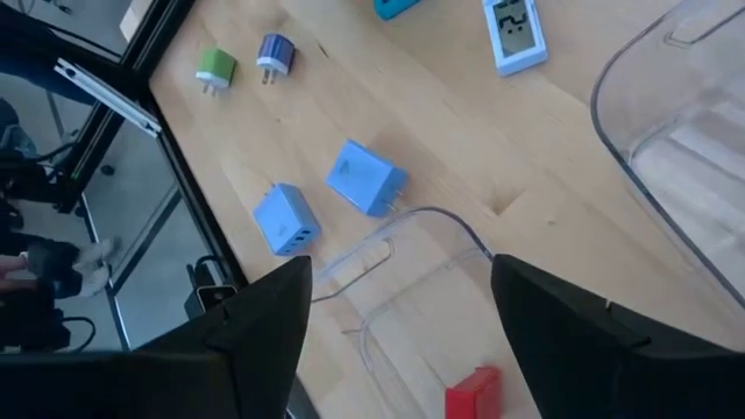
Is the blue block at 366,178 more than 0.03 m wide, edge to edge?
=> yes
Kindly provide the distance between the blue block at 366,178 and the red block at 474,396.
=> approximately 0.175 m
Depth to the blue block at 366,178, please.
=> approximately 0.311 m
